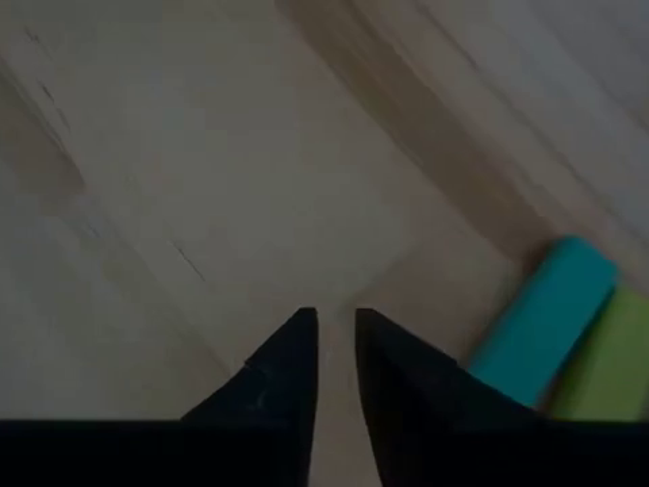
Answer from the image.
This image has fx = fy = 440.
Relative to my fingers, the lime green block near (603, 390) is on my right.
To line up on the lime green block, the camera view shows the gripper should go down.
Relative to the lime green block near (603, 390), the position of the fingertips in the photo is higher.
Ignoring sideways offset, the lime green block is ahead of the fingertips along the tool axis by 30 mm.
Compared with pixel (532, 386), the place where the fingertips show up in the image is higher.
